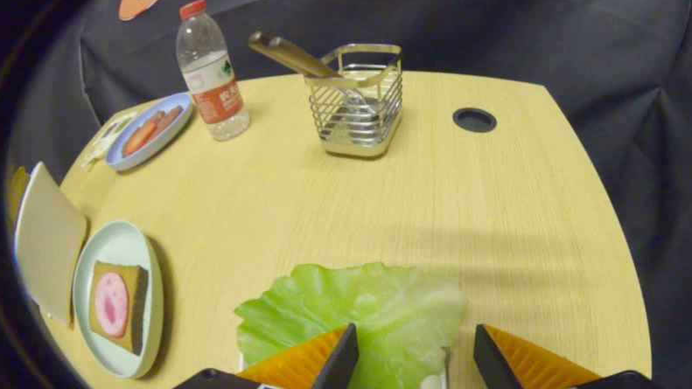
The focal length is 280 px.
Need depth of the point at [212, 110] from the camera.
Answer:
approx. 32.3 cm
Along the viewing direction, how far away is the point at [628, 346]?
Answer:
approx. 9.8 cm
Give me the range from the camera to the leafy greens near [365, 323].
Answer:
approx. 15.7 cm
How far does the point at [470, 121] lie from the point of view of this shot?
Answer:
approx. 31.6 cm
